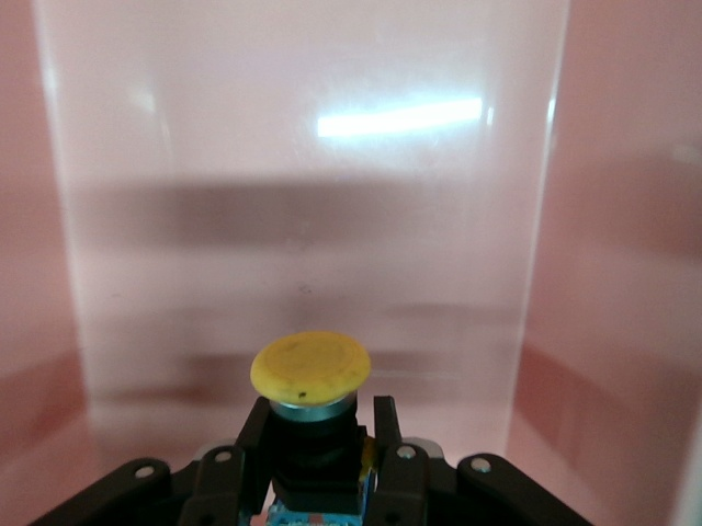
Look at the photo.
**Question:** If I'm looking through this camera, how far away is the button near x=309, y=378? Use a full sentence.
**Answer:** The button near x=309, y=378 has a depth from the camera of 0.128 metres.

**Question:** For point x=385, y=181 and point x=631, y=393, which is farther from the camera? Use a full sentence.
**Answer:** Seen from the camera, of point x=385, y=181 and point x=631, y=393 the further one is point x=385, y=181.

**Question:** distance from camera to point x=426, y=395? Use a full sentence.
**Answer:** Looking through the camera, point x=426, y=395 is about 0.217 metres away.

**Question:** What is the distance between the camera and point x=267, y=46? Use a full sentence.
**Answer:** The estimated depth of point x=267, y=46 from the camera is 0.177 metres.

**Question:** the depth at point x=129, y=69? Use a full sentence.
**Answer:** In this image, the depth of point x=129, y=69 is roughly 0.180 metres.

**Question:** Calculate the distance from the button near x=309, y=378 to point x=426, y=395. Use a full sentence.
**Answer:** Going straight from the button near x=309, y=378 to point x=426, y=395 covers 0.107 metres.

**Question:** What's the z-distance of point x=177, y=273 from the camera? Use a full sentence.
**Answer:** From the lens, point x=177, y=273 is about 0.203 metres away.

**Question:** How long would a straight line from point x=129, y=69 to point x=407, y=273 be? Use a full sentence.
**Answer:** Between point x=129, y=69 and point x=407, y=273, the distance is 0.151 metres.

